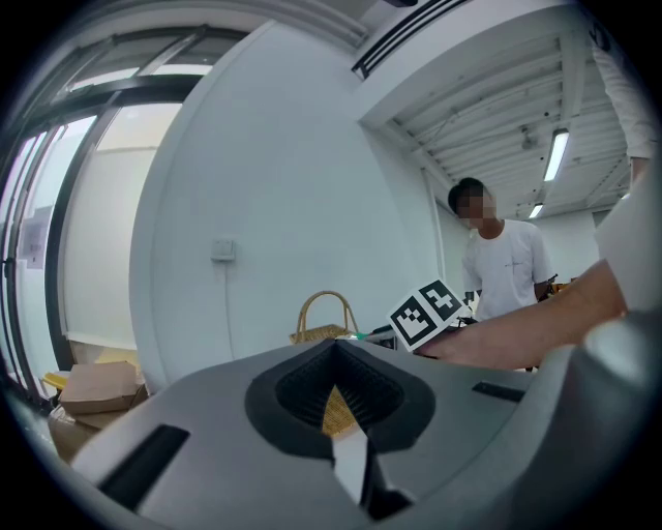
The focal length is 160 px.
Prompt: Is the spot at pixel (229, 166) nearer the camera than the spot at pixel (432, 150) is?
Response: Yes.

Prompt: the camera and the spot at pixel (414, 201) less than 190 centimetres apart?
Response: Yes.

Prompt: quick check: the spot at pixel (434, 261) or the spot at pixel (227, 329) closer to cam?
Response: spot at pixel (227, 329)

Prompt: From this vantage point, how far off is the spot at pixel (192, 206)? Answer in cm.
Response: 46.3

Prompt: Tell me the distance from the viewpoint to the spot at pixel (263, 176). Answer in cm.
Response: 62.9

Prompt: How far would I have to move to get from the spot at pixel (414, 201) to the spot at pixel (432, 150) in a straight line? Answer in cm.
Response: 106.7

